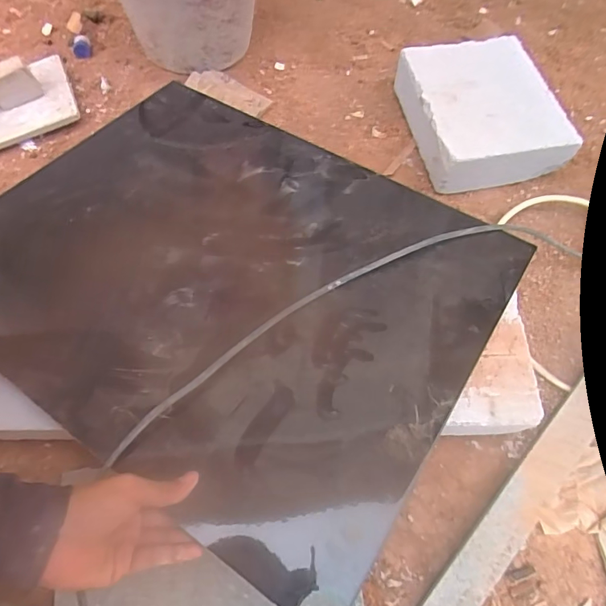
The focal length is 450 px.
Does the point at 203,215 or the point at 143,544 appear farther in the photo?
the point at 203,215

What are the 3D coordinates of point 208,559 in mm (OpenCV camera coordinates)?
(-96, 261, 456)

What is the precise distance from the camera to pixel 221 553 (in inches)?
14.09

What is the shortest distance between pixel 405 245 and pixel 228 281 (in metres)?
0.212

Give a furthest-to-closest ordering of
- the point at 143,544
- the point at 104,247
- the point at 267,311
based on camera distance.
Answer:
the point at 104,247 > the point at 267,311 > the point at 143,544

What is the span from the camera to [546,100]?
673mm

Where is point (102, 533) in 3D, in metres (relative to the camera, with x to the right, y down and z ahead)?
(-0.151, 0.173, 0.336)

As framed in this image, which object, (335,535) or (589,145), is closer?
(335,535)

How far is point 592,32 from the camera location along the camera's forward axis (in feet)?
2.824

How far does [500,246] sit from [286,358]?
0.983ft

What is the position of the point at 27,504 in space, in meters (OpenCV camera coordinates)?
(-0.197, 0.144, 0.318)

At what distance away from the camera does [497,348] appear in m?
0.492

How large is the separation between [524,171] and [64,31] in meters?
0.880

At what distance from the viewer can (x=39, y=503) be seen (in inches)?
12.72

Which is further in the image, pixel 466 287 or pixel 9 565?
pixel 466 287

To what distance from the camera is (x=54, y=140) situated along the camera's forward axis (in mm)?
738

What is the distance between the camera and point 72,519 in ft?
1.062

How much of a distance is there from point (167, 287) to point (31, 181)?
0.936 feet

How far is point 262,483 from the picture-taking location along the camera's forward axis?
38.9 cm

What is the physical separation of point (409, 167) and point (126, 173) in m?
0.428

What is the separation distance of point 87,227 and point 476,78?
61.9cm

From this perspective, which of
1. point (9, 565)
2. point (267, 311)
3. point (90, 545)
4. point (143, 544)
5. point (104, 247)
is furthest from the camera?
point (104, 247)

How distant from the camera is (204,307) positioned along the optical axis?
0.491 meters
